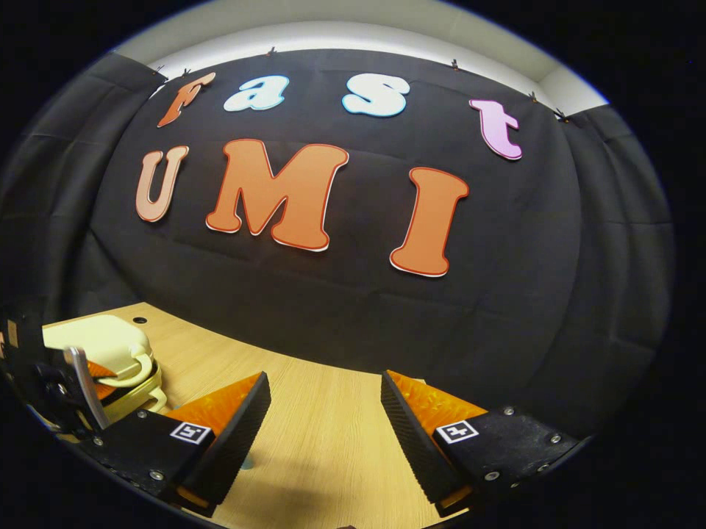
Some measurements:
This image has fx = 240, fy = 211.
3D distance between the surface at [136, 203] and the surface at [212, 294]	50 centimeters.
depth of the surface at [238, 278]	55 centimeters.
the surface at [212, 294] z-depth	57 centimeters.
the surface at [245, 300] distance from viewpoint	57 centimeters.
d(the surface at [238, 278], the surface at [376, 290])	35 centimeters.
